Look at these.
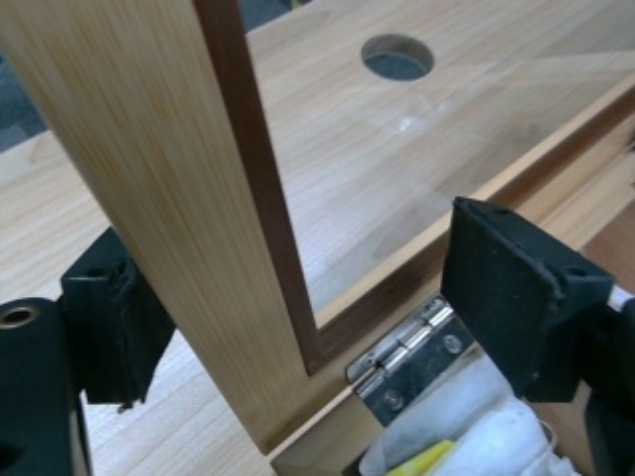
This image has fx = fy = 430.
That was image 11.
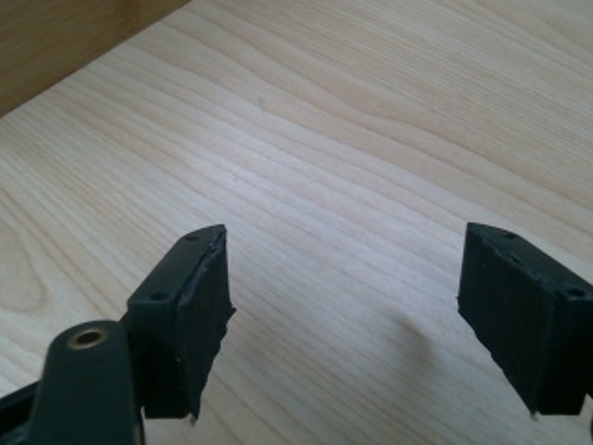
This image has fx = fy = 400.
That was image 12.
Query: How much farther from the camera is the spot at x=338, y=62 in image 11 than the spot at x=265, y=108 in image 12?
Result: 13.4 centimetres
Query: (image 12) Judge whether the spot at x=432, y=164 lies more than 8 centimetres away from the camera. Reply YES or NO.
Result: YES
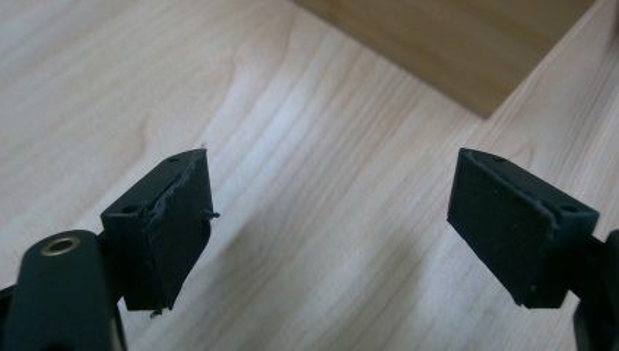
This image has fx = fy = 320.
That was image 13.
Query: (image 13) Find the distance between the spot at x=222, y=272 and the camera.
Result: 10.8 centimetres
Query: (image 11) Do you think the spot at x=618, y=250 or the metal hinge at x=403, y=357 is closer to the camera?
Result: the metal hinge at x=403, y=357
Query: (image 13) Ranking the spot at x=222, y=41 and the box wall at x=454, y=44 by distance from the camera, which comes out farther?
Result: the spot at x=222, y=41
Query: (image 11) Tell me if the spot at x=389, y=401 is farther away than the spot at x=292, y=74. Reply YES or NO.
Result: NO
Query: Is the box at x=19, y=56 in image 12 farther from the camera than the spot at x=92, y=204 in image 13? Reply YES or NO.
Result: YES
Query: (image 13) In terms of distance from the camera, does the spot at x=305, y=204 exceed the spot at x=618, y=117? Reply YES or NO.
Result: NO
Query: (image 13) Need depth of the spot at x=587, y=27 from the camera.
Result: 16.9 centimetres
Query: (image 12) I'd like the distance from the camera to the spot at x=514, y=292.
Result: 7.4 centimetres
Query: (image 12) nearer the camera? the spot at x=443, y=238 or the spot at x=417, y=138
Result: the spot at x=443, y=238
